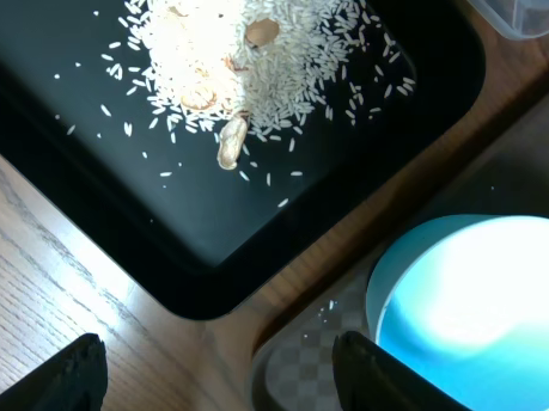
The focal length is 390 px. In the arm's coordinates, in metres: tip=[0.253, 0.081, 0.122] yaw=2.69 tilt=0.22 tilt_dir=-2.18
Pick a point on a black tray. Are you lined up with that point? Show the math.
Black tray: at (199, 234)
Going straight down, the gripper lands at: (208, 219)
Offset right in the image ≈ -0.005 m
Offset up in the image ≈ -0.009 m
Image right, in the arm's axes = (cos(yaw), sin(yaw)) = (cos(2.69), sin(2.69)) = (-0.900, 0.436)
Image up, in the arm's axes = (-sin(yaw), cos(yaw)) = (-0.436, -0.900)
Move = offset right * image right + offset up * image up = -0.005 * (-0.900, 0.436) + (-0.009) * (-0.436, -0.900) = (0.008, 0.006) m
New position = tip + move = (0.253, 0.081) + (0.008, 0.006) = (0.261, 0.087) m
Distance to move = sqrt(0.008^2 + 0.006^2) = 0.010 m
Lined up (within 0.02 m)? 0.010 < 0.02, so yes
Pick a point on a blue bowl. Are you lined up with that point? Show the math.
Blue bowl: at (481, 296)
Going straight down, the gripper lands at: (208, 219)
Offset right in the image ≈ 0.165 m
Offset up in the image ≈ -0.047 m
Image right, in the arm's axes = (cos(yaw), sin(yaw)) = (cos(2.69), sin(2.69)) = (-0.900, 0.436)
Image up, in the arm's axes = (-sin(yaw), cos(yaw)) = (-0.436, -0.900)
Move = offset right * image right + offset up * image up = 0.165 * (-0.900, 0.436) + (-0.047) * (-0.436, -0.900) = (-0.128, 0.114) m
New position = tip + move = (0.253, 0.081) + (-0.128, 0.114) = (0.125, 0.195) m
Distance to move = sqrt((-0.128)^2 + 0.114^2) = 0.171 m
Lined up (within 0.02 m)? 0.171 >= 0.02, so no
